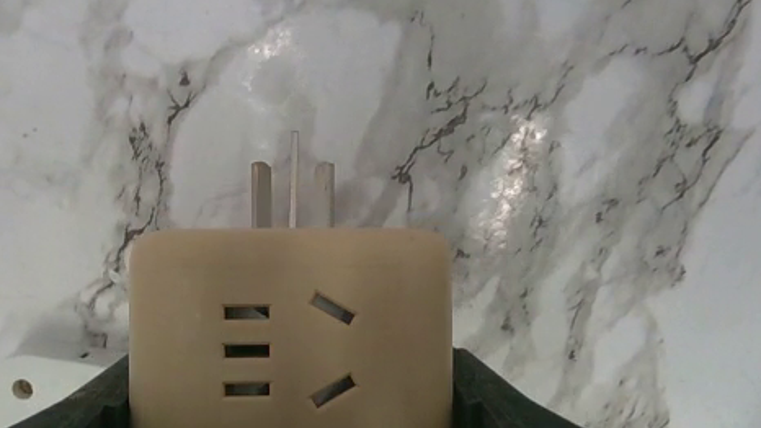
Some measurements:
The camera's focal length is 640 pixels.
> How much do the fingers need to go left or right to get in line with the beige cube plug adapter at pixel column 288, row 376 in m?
0.001 m left
